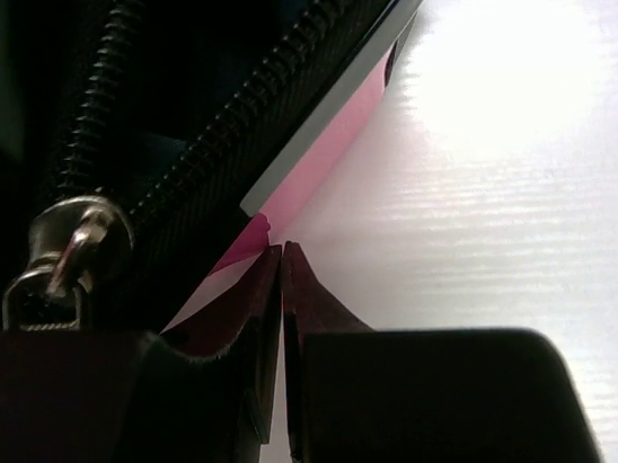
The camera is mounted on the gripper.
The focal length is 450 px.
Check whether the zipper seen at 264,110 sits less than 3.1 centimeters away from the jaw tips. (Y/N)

N

